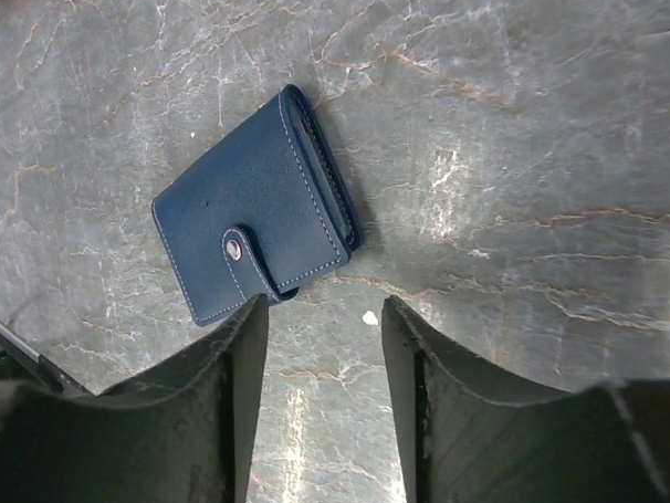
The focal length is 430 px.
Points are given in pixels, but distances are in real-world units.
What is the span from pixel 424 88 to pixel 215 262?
12.1 cm

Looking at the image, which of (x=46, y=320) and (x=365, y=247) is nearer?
(x=365, y=247)

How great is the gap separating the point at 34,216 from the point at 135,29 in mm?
210

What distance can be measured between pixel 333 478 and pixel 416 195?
14.6 cm

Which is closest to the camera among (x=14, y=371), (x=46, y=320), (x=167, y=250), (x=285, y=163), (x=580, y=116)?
(x=580, y=116)

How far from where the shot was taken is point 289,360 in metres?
0.217

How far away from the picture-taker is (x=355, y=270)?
7.29 inches

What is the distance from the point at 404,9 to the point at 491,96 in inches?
1.81

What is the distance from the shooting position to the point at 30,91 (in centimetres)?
33.0

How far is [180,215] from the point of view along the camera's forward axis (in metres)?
0.216

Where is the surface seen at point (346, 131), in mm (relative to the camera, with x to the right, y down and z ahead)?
(5, -49, 176)

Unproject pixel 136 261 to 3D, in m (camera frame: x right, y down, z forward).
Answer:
(-0.131, 0.007, 0.283)

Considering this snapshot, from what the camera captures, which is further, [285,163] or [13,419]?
[285,163]

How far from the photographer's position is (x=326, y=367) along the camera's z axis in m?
0.203

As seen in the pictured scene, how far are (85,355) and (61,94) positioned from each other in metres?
0.204

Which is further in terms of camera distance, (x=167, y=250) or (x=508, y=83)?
(x=167, y=250)

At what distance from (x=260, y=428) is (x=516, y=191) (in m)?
0.182

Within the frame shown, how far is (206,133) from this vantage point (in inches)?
8.81

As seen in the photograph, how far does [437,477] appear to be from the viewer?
7.9cm

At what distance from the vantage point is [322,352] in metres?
0.203

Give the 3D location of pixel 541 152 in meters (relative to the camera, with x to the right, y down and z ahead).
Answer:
(0.065, -0.031, 0.137)

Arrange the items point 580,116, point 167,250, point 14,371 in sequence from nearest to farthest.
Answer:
point 580,116 < point 167,250 < point 14,371

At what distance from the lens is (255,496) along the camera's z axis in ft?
0.826
